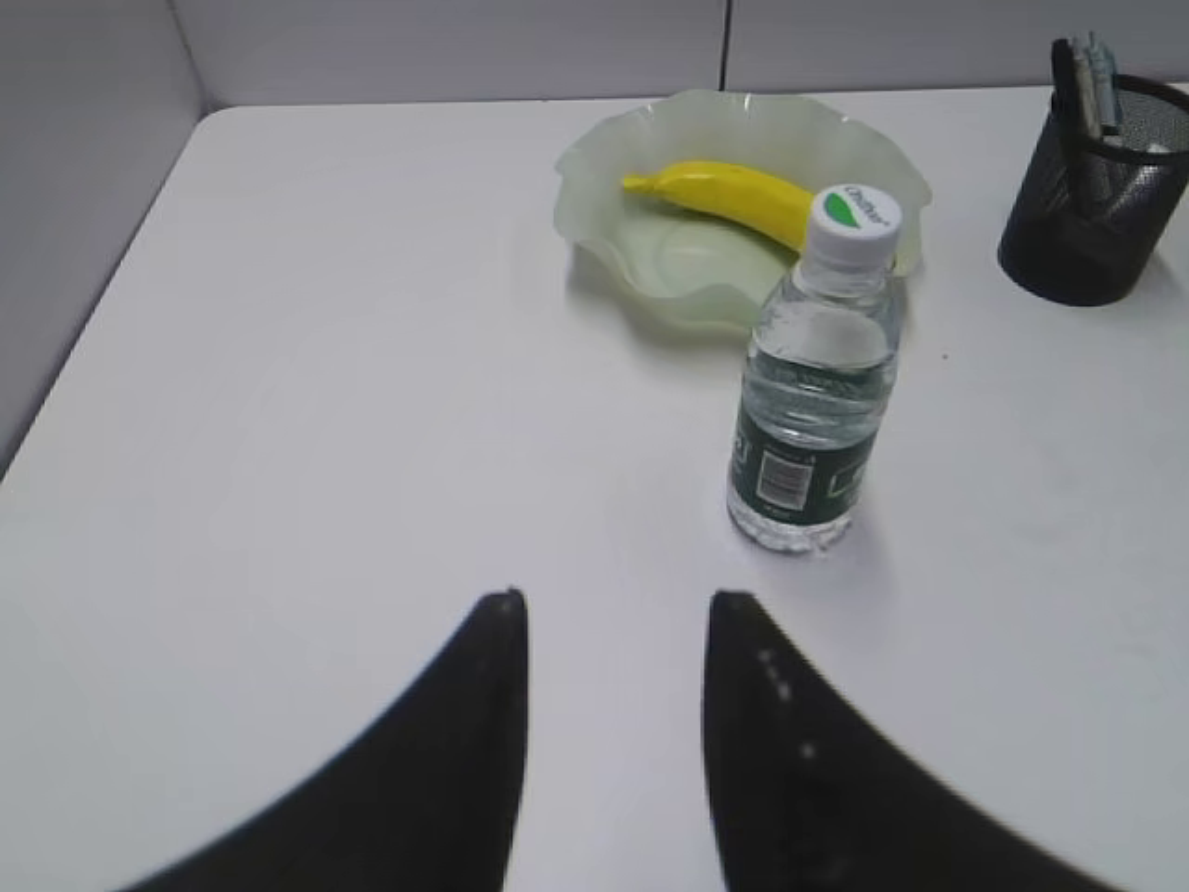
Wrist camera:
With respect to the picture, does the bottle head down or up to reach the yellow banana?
Up
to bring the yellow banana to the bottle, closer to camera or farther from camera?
Closer
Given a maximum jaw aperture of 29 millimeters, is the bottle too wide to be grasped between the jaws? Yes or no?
Yes
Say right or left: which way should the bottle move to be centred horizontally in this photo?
Left
